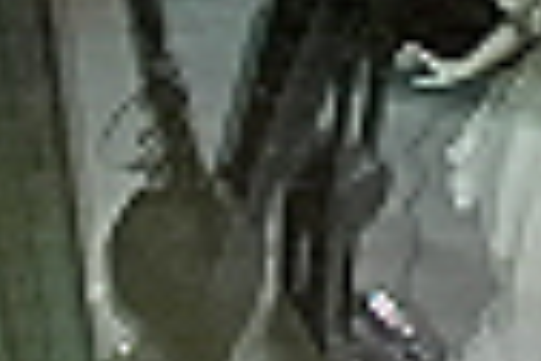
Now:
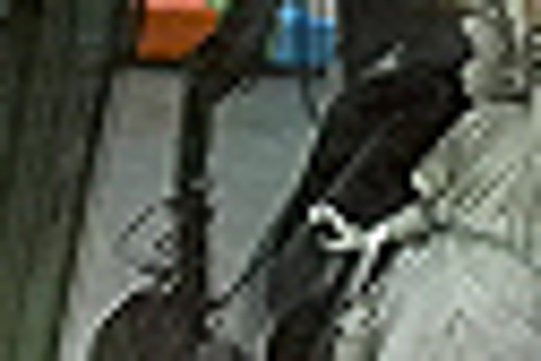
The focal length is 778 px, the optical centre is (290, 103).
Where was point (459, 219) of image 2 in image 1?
out of view
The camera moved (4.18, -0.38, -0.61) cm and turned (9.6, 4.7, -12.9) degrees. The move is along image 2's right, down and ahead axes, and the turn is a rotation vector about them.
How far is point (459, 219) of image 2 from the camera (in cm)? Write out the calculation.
Same point in image 1: out of view, so can't triangulate
Depth by eye ~ 104.0 cm
